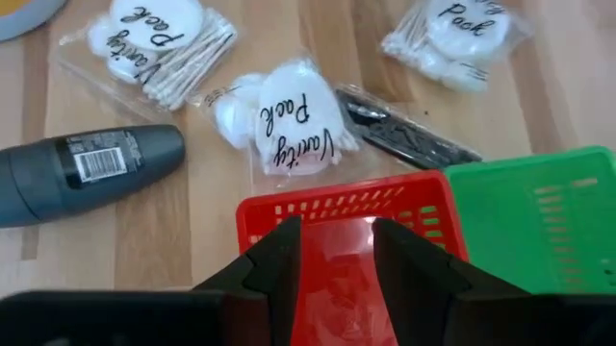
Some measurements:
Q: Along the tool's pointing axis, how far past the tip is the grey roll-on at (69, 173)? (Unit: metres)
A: Approx. 0.061 m
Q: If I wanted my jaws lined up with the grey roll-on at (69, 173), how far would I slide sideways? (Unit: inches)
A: Left 5.5 in
